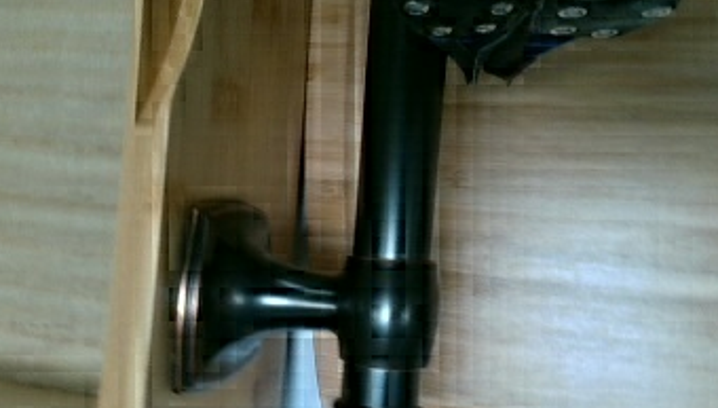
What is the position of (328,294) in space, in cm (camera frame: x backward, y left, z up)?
(-16.2, 0.8, -2.3)

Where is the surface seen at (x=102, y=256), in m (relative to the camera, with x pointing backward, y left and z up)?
(-0.245, 0.096, -0.020)

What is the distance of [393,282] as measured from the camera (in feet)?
0.524

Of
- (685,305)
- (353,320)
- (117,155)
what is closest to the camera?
(353,320)

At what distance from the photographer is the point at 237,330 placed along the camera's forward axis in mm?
156

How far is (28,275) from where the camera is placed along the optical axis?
253 millimetres

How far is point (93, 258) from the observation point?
0.245m

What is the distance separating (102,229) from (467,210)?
13.5cm

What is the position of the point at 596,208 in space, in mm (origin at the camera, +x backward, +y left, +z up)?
(-204, -74, -1)

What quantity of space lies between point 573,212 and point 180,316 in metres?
0.124

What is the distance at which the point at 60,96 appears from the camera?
0.250m

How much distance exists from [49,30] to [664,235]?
9.14 inches

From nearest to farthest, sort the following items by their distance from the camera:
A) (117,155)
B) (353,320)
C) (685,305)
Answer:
(353,320)
(685,305)
(117,155)

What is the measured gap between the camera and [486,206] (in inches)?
8.39

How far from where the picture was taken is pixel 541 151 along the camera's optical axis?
20.9 centimetres

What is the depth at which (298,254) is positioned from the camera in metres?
0.222

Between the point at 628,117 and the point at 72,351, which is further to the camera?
the point at 72,351

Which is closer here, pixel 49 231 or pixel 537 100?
pixel 537 100

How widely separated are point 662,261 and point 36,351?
224 mm

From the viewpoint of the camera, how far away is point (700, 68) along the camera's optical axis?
19.8 centimetres

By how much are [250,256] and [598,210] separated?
11.1 cm

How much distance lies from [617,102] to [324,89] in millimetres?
95

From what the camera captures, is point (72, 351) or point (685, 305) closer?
point (685, 305)
